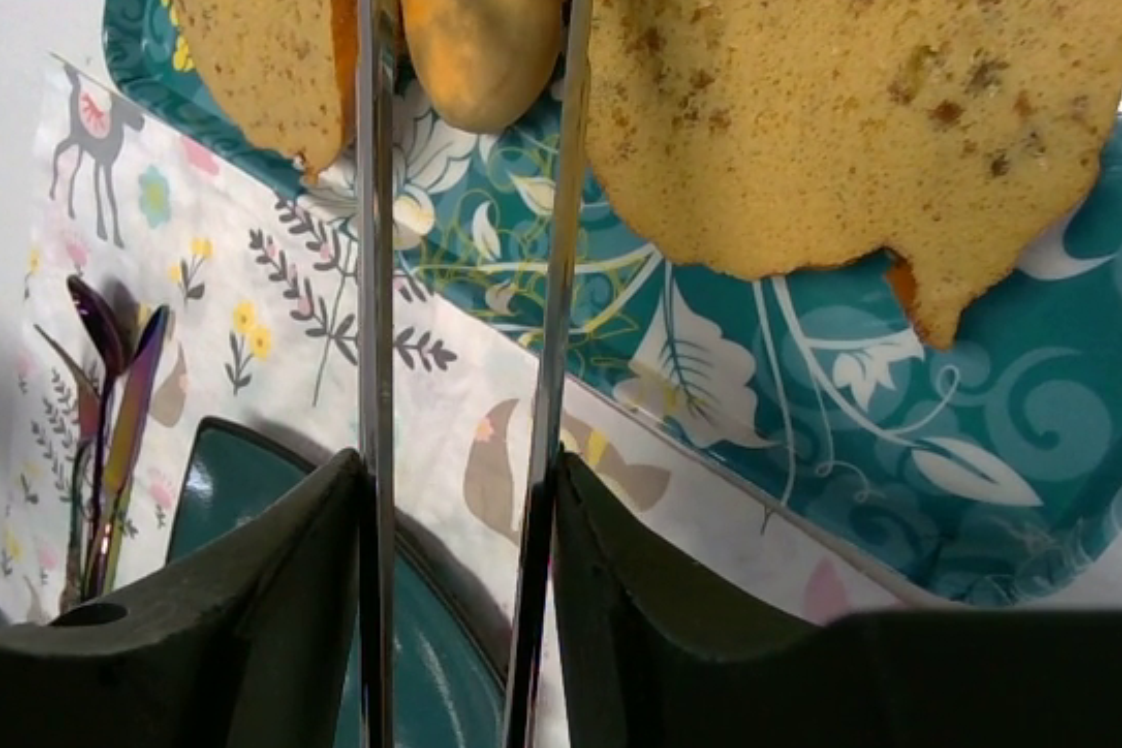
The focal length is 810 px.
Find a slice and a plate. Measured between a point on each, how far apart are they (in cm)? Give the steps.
Slice: pixel (850, 65), depth ≈ 15.6 cm
Plate: pixel (986, 463), depth ≈ 17.6 cm
Offset across the image ≈ 8.9 cm
Depth offset = 17.6 - 15.6 = 2.0 cm
Distance = √(offset across the image² + depth offset²) = √(8.9² + 2.0²) = 9.1 cm
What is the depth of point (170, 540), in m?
0.355
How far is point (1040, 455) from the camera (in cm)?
16.9
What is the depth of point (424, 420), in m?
0.277
